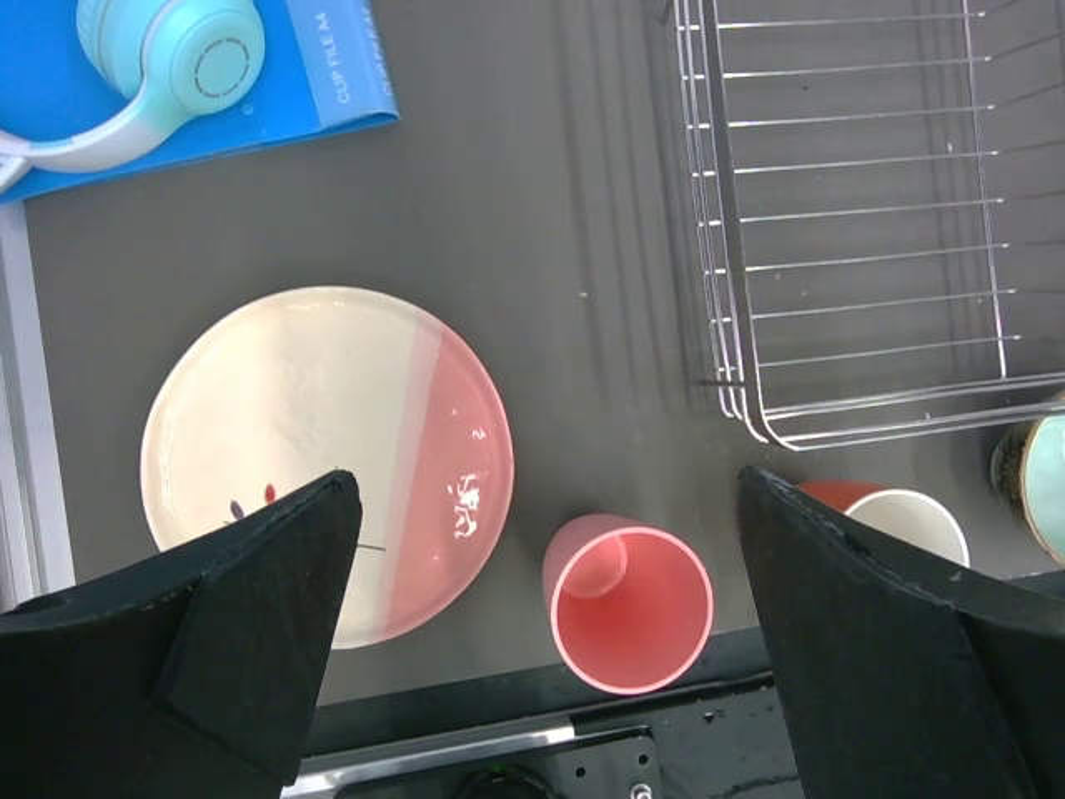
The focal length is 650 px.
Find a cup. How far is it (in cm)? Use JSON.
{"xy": [626, 590], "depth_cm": 38.6}
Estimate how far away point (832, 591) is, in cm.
9.8
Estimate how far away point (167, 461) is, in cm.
36.6
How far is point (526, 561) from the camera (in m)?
0.401
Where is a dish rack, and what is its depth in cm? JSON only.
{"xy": [874, 142], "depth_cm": 43.1}
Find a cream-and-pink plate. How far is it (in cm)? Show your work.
Pixel: (312, 382)
Edges: (176, 365), (494, 543)
Span in the image = sqrt((494 - 176)^2 + (543 - 365)^2) = 364 px
True span ≈ 20.9 cm
Depth = focal length * true span / span in the image = 650 * 20.9 / 364 = 37.3 cm
